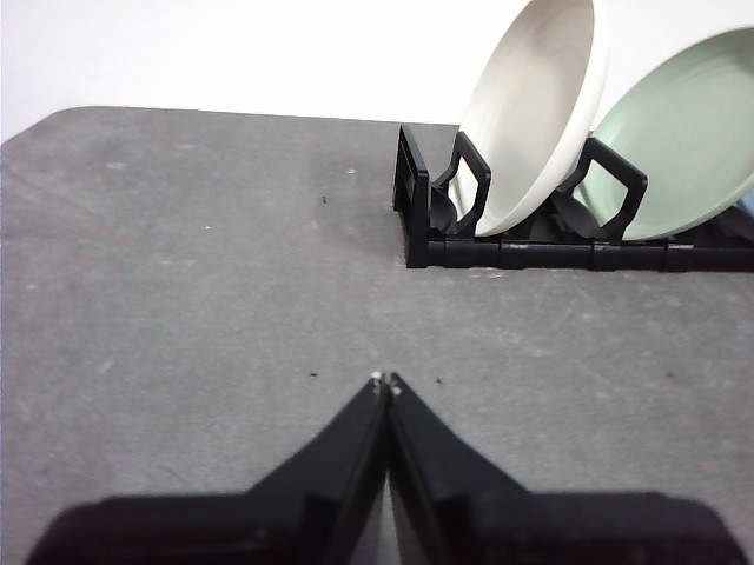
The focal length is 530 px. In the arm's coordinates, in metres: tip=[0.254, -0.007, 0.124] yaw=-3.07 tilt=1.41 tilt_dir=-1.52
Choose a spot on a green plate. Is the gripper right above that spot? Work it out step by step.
Green plate: pixel (683, 134)
Going straight down, the gripper lands: below the image
Error right in the image ≈ 0.260 m
Error up in the image ≈ 0.364 m
Image right, in the arm's axes = (cos(yaw), sin(yaw)) = (cos(-3.07), sin(-3.07)) = (-0.997, -0.072)
Image up, in the arm's axes = (-sin(yaw), cos(yaw)) = (0.072, -0.997)
Move = error right × image right + error up × image up = 0.260 × (-0.997, -0.072) + 0.364 × (0.072, -0.997) = (-0.233, -0.382) m
Target = tip + move = (0.254, -0.007) + (-0.233, -0.382) = (0.021, -0.389) m
Distance to move = √((-0.233)² + (-0.382)²) = 0.447 m
Lined up (within 0.02 m)? 0.447 ≥ 0.02, so no
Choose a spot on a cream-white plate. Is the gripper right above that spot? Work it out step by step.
Cream-white plate: pixel (536, 112)
Going straight down, the gripper lands: below the image
Error right in the image ≈ 0.122 m
Error up in the image ≈ 0.339 m
Image right, in the arm's axes = (cos(yaw), sin(yaw)) = (cos(-3.07), sin(-3.07)) = (-0.997, -0.072)
Image up, in the arm's axes = (-sin(yaw), cos(yaw)) = (0.072, -0.997)
Move = error right × image right + error up × image up = 0.122 × (-0.997, -0.072) + 0.339 × (0.072, -0.997) = (-0.097, -0.347) m
Target = tip + move = (0.254, -0.007) + (-0.097, -0.347) = (0.157, -0.354) m
Distance to move = √((-0.097)² + (-0.347)²) = 0.360 m
Lined up (within 0.02 m)? 0.360 ≥ 0.02, so no
